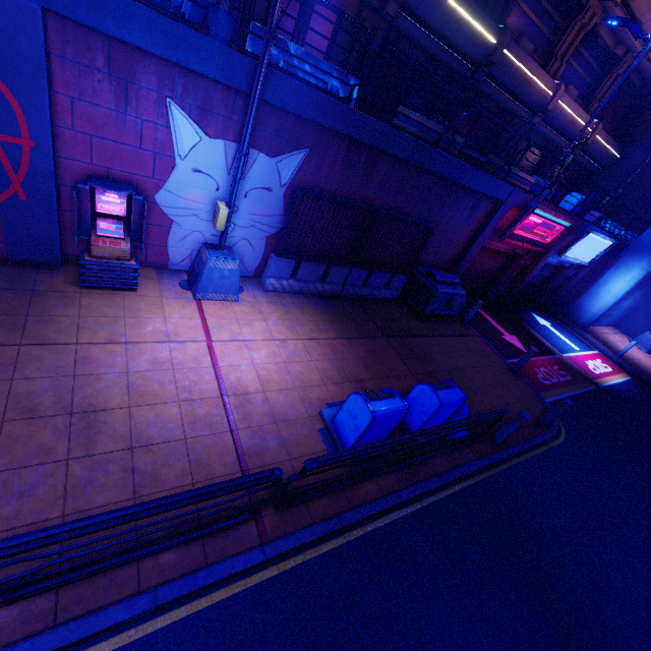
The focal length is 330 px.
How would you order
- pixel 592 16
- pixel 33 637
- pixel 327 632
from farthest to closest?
pixel 592 16 → pixel 327 632 → pixel 33 637

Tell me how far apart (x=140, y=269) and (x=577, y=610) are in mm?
10707

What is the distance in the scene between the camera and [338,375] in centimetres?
739

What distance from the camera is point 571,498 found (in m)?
7.56

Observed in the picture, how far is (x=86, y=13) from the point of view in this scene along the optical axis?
4.58 meters

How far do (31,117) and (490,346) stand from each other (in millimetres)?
13188

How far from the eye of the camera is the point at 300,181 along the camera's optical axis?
7.87 m

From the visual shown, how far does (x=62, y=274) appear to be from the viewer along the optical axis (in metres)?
6.50

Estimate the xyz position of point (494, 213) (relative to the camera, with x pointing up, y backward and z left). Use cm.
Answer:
(394, -1140, -593)

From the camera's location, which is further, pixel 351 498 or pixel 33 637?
pixel 351 498

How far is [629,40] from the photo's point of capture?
15.8m

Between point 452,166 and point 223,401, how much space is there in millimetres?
8589

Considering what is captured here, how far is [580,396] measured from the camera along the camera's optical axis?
12031mm

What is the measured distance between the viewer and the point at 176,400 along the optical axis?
17.6 ft

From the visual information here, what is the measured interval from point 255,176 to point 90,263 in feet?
12.5

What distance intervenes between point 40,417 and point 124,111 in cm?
514

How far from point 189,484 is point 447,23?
15884 mm

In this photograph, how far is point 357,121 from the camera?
7184 mm

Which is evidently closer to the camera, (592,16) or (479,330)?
(479,330)

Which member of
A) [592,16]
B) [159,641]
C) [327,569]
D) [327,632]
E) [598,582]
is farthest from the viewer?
[592,16]

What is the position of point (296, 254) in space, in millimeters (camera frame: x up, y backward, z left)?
(1897, -8734, 778)

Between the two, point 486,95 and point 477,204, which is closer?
point 477,204

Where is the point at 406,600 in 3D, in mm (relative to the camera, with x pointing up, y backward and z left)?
(-3890, -4602, -1143)
